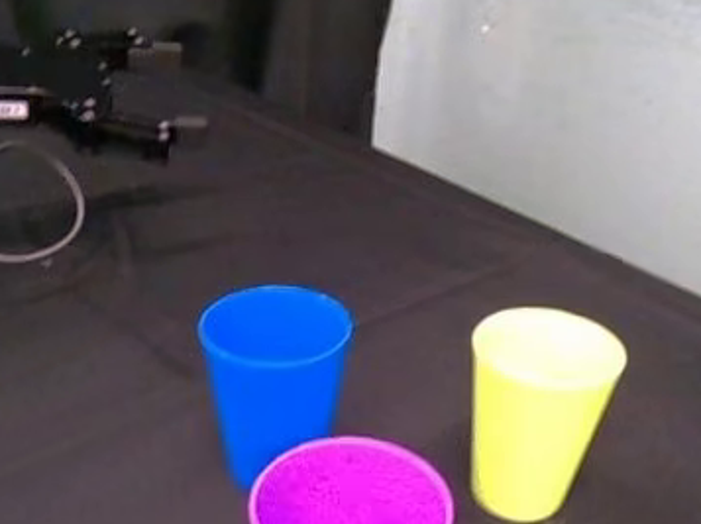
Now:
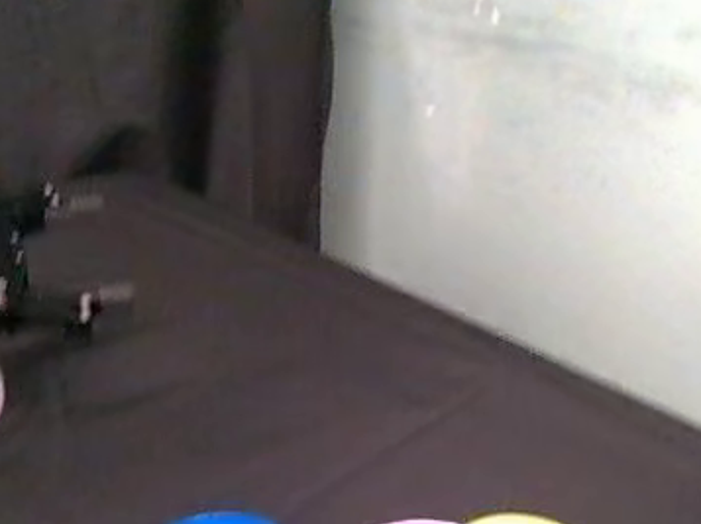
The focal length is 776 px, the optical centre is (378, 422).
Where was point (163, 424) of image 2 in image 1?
[223, 264]
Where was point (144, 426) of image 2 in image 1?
[205, 265]
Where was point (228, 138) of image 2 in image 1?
[287, 44]
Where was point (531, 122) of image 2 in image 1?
[583, 39]
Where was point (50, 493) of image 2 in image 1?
[119, 307]
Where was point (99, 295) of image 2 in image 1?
[176, 123]
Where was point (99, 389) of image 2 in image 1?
[163, 234]
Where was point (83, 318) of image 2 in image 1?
[162, 139]
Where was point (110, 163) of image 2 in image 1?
hidden
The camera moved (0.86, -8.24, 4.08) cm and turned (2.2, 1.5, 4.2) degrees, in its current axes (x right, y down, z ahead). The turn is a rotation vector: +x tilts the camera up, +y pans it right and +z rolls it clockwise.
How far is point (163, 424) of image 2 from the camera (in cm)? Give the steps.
Same point in image 1: (223, 264)
Lens distortion: small
With the camera's turn undone = (223, 264) rotated by (-2.2, -1.5, -4.2) degrees = (193, 306)
Shift in y = 306 - 424 = -118 px
Pixels from centre = 306 - 422 = -116 px
Depth = (focal length × move down - pixels from centre × move ahead) / shift = (776 × (-8.24) - (-116) × 4.08) / (-118) = (-6394.24 - (-473.28)) / (-118) = -5920.96 / (-118) = 50.2 cm
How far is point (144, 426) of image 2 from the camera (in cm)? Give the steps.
Same point in image 1: (205, 265)
Lens distortion: small
With the camera's turn undone = (205, 265) rotated by (-2.2, -1.5, -4.2) degrees = (175, 309)
Shift in y = 309 - 426 = -117 px
Pixels from centre = 309 - 422 = -113 px
Depth = (focal length × move down - pixels from centre × move ahead) / shift = (776 × (-8.24) - (-113) × 4.08) / (-117) = (-6394.24 - (-461.04)) / (-117) = -5933.2 / (-117) = 50.7 cm
